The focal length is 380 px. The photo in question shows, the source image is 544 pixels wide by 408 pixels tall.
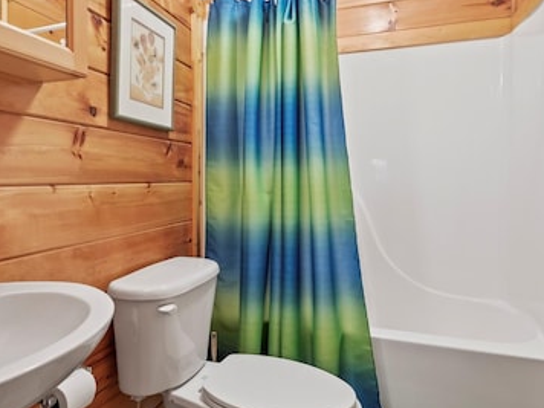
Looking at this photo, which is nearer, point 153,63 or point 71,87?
point 71,87

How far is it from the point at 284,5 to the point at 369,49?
2.50 ft

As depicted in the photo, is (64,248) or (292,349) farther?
(292,349)

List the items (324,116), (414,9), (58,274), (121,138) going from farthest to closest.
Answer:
(414,9)
(324,116)
(121,138)
(58,274)

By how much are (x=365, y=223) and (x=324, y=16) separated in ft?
3.70

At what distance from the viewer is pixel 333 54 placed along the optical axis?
1.51 meters

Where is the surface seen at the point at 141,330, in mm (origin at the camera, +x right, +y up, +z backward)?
(-391, -367, -1140)

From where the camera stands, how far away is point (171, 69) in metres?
1.45

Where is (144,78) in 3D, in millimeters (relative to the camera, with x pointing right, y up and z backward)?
(-455, 446, -1278)

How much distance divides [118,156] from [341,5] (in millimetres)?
1615

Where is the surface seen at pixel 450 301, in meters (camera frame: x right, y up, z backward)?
(0.89, -0.48, -2.09)

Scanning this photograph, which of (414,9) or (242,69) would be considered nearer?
(242,69)

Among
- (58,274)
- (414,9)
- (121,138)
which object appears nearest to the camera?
(58,274)

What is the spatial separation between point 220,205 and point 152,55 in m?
0.67

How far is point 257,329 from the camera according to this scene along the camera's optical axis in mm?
1586

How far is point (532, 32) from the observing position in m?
1.70

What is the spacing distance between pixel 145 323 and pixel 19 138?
0.62 meters

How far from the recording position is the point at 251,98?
5.05ft

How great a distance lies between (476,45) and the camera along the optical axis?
6.44 ft

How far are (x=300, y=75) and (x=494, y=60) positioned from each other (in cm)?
110

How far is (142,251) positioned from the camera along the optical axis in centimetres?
135

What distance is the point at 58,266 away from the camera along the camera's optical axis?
0.99 m

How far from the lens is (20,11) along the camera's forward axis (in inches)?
29.4
